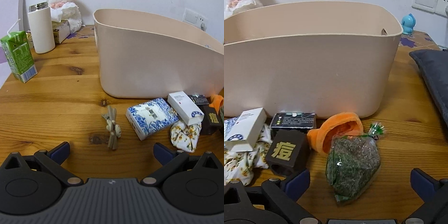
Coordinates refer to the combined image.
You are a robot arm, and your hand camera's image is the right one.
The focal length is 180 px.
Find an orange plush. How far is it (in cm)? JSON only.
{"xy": [337, 132], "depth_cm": 18.6}
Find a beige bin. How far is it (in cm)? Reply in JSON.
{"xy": [297, 73], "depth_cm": 15.7}
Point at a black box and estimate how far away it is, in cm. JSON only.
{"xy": [294, 121], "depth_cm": 19.2}
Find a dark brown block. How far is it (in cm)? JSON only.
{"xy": [288, 152], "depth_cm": 15.7}
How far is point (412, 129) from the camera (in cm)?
23.4
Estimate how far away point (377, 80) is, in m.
0.181
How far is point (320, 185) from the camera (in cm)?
17.1
